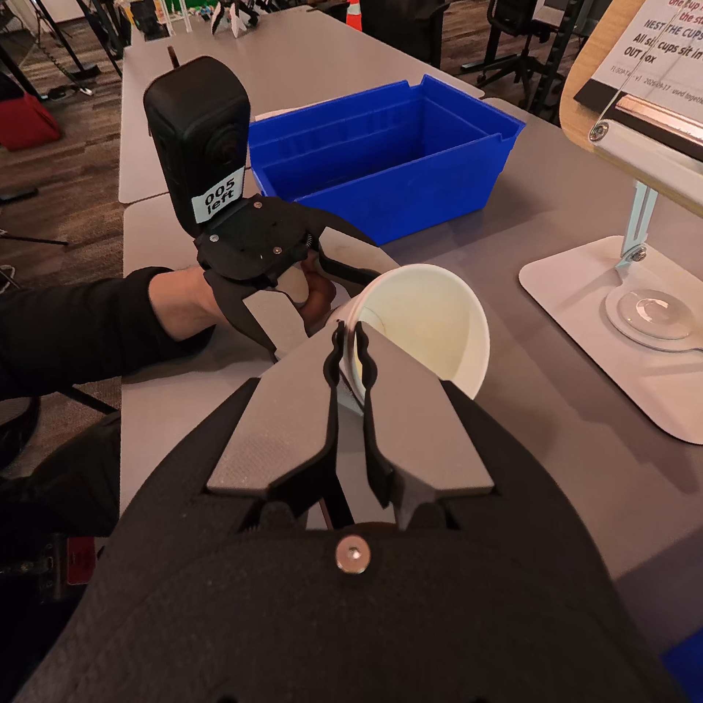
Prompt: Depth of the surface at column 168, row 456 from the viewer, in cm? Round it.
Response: 7

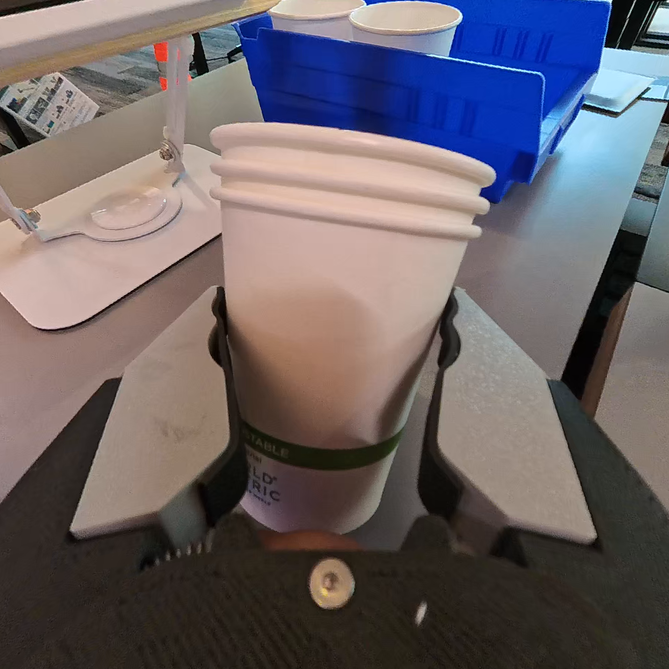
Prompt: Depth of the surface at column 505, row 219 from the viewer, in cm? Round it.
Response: 31

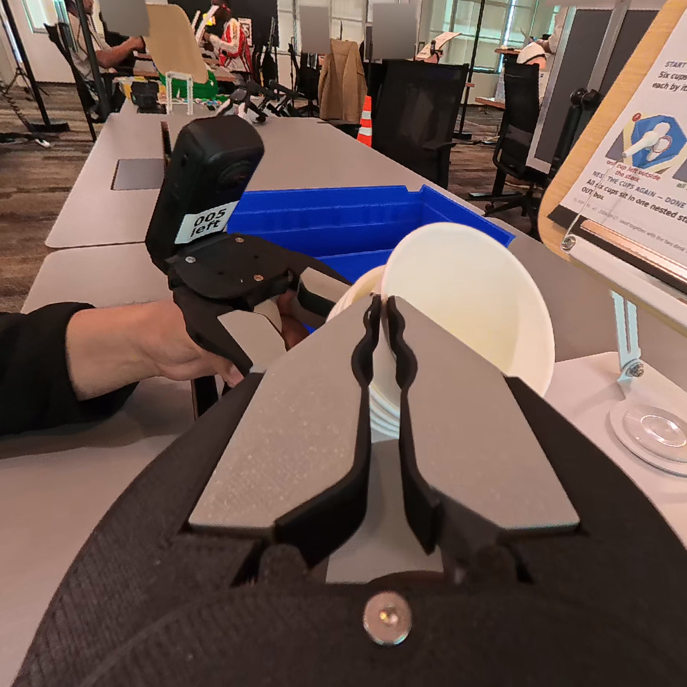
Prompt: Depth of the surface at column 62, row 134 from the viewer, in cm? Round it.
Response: 462

